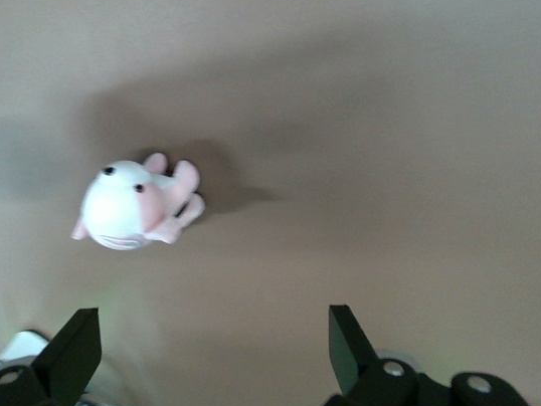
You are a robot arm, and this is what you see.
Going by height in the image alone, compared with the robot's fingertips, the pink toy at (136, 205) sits higher.
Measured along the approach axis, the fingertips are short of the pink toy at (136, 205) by 30.8 centimeters.
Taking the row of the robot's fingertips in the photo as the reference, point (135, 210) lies above it.
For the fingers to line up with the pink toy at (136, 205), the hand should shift 11.3 centimeters to the left.
